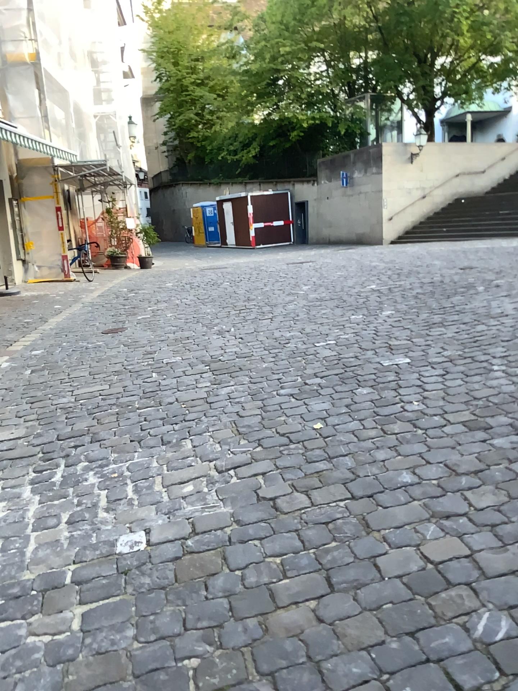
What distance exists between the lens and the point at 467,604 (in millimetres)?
1775

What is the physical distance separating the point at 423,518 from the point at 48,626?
4.64 feet

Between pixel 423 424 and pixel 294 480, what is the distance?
0.87m

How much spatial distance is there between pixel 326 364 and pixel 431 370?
0.82 m

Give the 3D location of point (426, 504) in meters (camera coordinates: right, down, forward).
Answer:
(0.69, 0.68, 2.34)

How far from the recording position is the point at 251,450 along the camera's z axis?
307 cm

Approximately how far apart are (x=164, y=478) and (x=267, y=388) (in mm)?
1306

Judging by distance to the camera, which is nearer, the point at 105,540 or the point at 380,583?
the point at 380,583

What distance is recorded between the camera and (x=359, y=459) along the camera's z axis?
281 cm

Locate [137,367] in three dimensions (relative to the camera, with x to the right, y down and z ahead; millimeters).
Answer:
(-1039, 252, 4957)

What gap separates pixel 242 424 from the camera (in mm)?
3457

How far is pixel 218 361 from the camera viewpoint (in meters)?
4.84

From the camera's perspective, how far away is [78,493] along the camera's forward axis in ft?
9.39

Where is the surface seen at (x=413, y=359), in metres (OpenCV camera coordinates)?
(1.16, 0.16, 4.28)

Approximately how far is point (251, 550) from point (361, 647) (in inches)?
24.5

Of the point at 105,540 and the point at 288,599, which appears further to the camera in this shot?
the point at 105,540

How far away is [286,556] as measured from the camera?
213 centimetres

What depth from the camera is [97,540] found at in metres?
2.42

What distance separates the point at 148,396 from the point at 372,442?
1829 millimetres

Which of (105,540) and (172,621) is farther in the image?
(105,540)

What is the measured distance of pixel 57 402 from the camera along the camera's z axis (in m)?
4.28
